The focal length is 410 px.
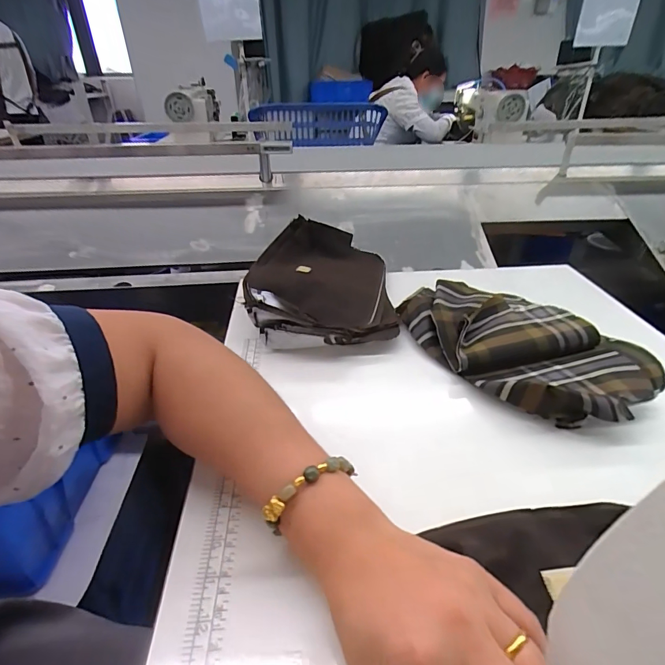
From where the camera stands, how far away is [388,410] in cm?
43.5

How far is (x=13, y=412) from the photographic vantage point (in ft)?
0.795

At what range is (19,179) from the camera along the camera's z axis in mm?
879

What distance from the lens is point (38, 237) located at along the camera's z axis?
842 mm

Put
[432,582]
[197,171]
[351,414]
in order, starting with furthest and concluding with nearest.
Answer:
[197,171] → [351,414] → [432,582]

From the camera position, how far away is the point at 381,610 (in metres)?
0.201

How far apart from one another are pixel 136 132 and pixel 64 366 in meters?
1.254

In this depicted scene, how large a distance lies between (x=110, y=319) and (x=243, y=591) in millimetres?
210

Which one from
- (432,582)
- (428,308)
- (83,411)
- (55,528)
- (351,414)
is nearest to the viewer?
(432,582)

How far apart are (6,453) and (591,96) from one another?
2.217 m

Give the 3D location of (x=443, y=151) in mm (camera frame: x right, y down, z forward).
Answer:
(361, -590, 1324)

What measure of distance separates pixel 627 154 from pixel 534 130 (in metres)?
0.491

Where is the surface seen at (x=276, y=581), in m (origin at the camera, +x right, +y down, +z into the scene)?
(-0.037, 0.163, 0.265)

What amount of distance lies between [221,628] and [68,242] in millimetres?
808

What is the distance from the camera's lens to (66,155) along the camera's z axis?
2.912 feet

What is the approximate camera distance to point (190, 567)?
10.74 inches

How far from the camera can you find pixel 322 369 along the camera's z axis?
45.3cm

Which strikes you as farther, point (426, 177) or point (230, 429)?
point (426, 177)

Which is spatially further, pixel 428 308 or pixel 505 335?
pixel 428 308

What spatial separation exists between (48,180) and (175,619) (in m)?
0.979

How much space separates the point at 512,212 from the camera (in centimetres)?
89.3

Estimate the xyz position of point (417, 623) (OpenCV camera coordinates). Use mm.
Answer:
(40, 135, 189)

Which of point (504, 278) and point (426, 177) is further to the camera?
point (426, 177)
